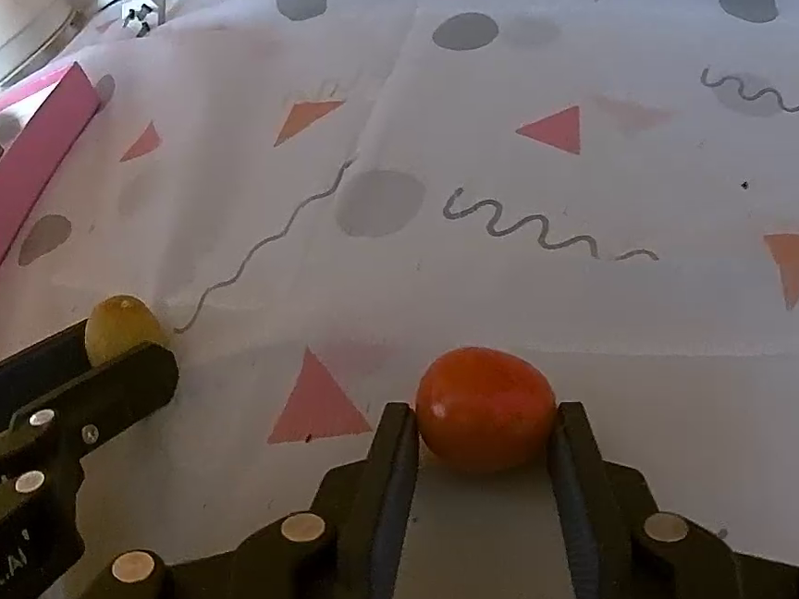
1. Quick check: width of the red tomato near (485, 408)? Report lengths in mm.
29 millimetres
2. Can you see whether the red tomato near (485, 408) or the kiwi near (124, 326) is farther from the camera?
The kiwi
